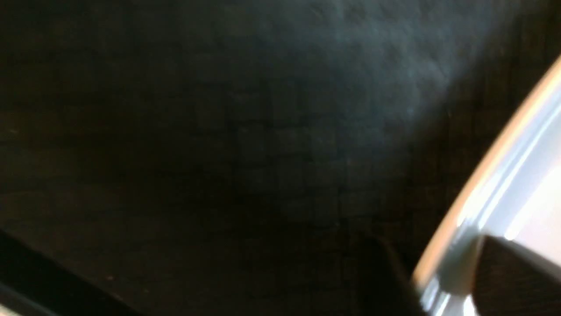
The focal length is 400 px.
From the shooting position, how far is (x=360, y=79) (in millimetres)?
110

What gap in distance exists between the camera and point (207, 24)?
0.102 m

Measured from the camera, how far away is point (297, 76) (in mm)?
108

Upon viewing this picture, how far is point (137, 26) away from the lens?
10.1 cm

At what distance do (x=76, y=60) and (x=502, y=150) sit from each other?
109mm

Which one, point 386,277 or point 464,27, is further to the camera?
point 464,27

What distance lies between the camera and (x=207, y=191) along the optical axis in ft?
0.375

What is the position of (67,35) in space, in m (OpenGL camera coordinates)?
(-0.055, 0.032, -0.099)

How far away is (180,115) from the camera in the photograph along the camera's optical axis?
10.8 centimetres

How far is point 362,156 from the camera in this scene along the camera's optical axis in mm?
117

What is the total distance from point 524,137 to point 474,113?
20 millimetres

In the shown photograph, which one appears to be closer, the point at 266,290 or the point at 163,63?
the point at 163,63

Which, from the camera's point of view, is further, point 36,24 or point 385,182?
point 385,182

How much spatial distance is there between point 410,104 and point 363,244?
4.2 centimetres

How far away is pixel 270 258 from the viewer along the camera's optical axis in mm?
122

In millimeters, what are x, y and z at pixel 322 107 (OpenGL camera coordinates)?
(10, 16, -111)

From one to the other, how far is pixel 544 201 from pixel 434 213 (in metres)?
0.029

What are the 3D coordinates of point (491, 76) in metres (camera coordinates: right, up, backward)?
(0.058, 0.025, -0.114)

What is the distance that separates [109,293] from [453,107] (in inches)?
4.53

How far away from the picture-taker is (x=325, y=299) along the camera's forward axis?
12.8cm

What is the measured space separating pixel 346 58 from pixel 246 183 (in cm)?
4.5
